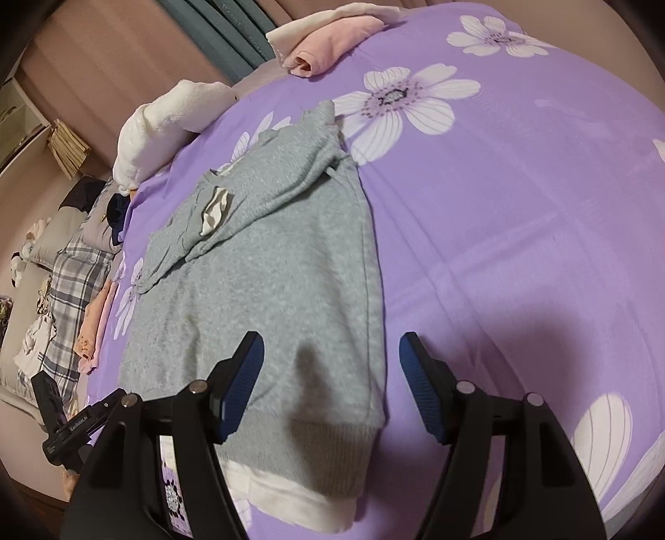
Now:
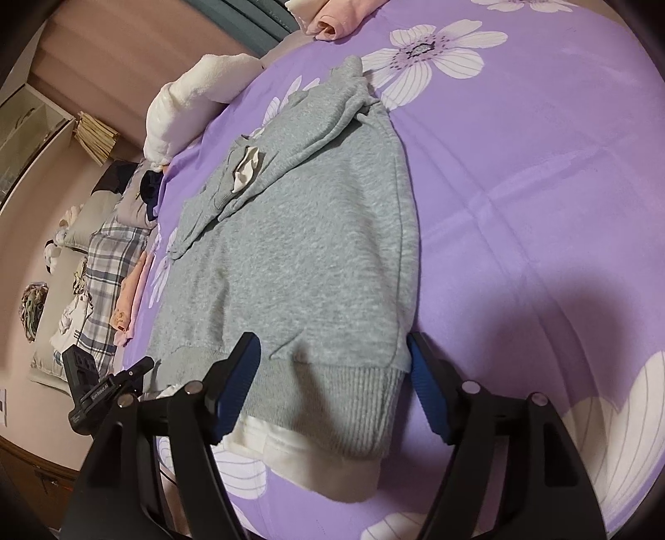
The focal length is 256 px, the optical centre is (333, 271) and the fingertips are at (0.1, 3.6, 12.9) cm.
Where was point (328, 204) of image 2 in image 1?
[299, 268]
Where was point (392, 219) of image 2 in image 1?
[358, 287]
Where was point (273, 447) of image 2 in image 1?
[257, 488]
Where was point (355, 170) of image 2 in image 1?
[324, 230]
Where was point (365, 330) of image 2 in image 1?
[341, 394]
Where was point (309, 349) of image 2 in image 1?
[286, 405]
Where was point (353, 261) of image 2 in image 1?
[326, 333]
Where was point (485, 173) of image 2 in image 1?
[447, 244]
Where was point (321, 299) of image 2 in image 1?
[293, 357]
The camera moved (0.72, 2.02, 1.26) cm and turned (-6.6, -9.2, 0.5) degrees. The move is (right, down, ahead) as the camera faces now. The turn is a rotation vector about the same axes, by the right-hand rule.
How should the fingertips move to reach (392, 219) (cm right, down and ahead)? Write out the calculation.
Same point in image 1: (358, 287)
Lens distortion: small
With the camera's turn undone = (358, 287) rotated by (6.6, 9.2, -0.5) degrees = (401, 257)
Disparity in y = 257 - 219 = 38 px
Pixels from centre = 257 - 271 = -14 px
Depth = (focal length · move down - pixels from centre · move ahead) / disparity = (256 · 2.02 - (-14) · 1.26) / 38 = (517.12 - (-17.64)) / 38 = 534.76 / 38 = 14.1 cm
Right of the camera = (x - centre x) · depth / focal length = (392 - 333) · 14.1 / 256 = 3.2 cm
Down from the camera = (y - centre y) · depth / focal length = (219 - 271) · 14.1 / 256 = -2.9 cm
From the fingertips = (right, down, depth) - fingertips = (3.2, -2.9, 14.1) - (0.1, 3.6, 12.9) = (3.1, -6.5, 1.2) cm
Between the fingers? no
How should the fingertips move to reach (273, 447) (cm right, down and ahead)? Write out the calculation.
Same point in image 1: (257, 488)
Lens distortion: too large to triangulate
Estimated depth ≈ 11.2 cm
Right of the camera ≈ -3.3 cm
Down from the camera ≈ 9.6 cm
From the fingertips = (right, down, depth) - fingertips = (-3.3, 9.6, 11.2) - (0.1, 3.6, 12.9) = (-3.4, 6.0, -1.7) cm
Between the fingers? no
